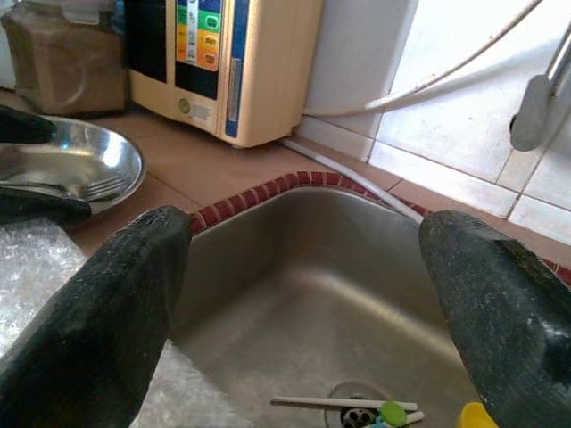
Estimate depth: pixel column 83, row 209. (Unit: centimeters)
As far as I can tell, pixel column 83, row 209 is 25.1 cm from the camera.

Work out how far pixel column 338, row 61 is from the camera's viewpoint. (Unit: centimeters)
The estimated depth of pixel column 338, row 61 from the camera is 49.8 cm.

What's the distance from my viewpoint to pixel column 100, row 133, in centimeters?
Looking through the camera, pixel column 100, row 133 is about 35.7 cm away.

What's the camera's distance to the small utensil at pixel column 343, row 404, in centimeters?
The camera is separated from the small utensil at pixel column 343, row 404 by 35.9 cm.

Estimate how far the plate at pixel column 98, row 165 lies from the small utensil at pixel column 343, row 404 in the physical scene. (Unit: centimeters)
Measured point to point, the small utensil at pixel column 343, row 404 and the plate at pixel column 98, row 165 are 33.8 cm apart.

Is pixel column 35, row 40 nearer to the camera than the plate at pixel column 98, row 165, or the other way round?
Comparing the plate at pixel column 98, row 165 and pixel column 35, row 40, the smaller distance from the camera belongs to the plate at pixel column 98, row 165.

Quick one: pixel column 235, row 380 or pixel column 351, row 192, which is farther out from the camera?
Given pixel column 351, row 192 and pixel column 235, row 380, the farther one from the lens is pixel column 351, row 192.

